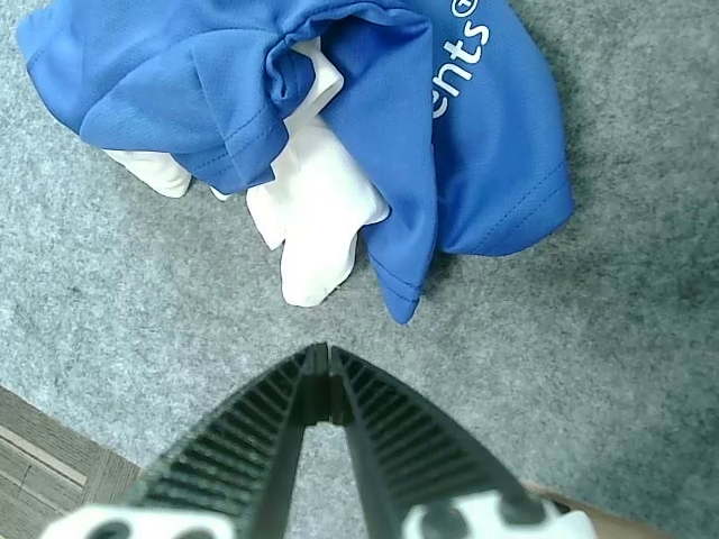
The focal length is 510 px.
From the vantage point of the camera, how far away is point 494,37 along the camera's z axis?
0.686 ft

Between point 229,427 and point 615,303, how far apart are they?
7.53 inches

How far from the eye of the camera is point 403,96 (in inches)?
7.94

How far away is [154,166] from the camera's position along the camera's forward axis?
0.858 feet

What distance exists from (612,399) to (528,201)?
3.94 inches

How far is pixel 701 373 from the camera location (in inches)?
8.63

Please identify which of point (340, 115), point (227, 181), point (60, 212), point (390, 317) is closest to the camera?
point (340, 115)

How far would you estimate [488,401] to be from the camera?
0.24 m

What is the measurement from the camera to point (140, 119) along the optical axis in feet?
0.68

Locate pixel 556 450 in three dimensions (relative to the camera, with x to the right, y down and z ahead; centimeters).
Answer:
(9.1, 8.2, 23.1)

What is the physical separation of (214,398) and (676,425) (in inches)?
8.94

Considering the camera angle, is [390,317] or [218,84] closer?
[218,84]

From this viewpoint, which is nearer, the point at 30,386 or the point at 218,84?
the point at 218,84

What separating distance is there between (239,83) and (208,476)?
0.14m

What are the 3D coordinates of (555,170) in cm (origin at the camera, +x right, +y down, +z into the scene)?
(7.7, -3.9, 19.6)

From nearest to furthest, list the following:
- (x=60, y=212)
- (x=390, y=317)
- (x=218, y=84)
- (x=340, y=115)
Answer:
(x=218, y=84) → (x=340, y=115) → (x=390, y=317) → (x=60, y=212)

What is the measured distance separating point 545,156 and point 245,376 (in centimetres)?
18.7

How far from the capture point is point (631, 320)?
0.23 meters

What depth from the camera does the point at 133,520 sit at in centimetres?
7.3

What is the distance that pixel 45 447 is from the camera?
3.784ft

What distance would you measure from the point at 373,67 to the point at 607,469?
0.659ft

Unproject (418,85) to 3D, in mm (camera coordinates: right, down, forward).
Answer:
(24, -73, 200)
